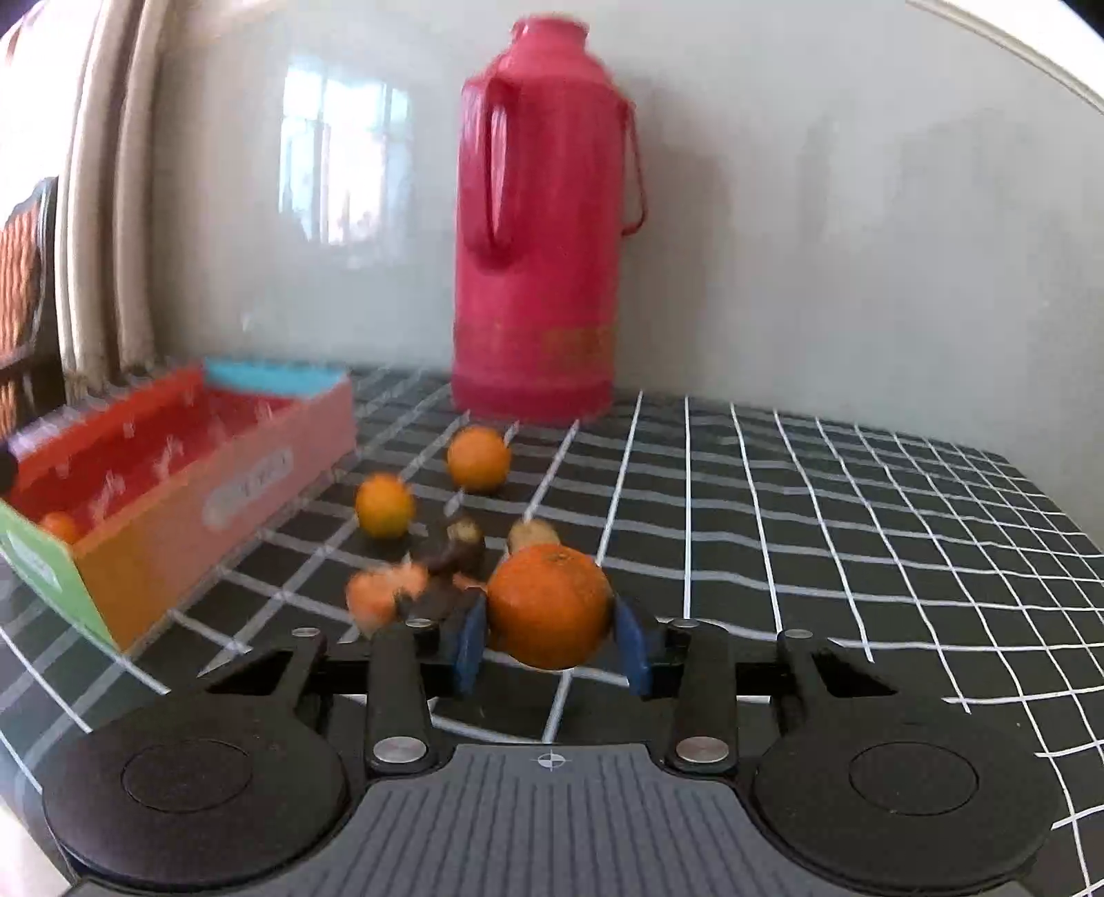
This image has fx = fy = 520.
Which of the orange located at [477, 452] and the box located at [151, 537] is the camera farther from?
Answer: My answer is the orange.
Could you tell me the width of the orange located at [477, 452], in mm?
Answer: My estimate is 38 millimeters.
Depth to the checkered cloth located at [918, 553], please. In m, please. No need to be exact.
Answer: The camera is 0.27 meters from the checkered cloth located at [918, 553].
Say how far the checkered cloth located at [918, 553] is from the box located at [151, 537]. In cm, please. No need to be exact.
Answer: Around 43 centimeters, point to point.
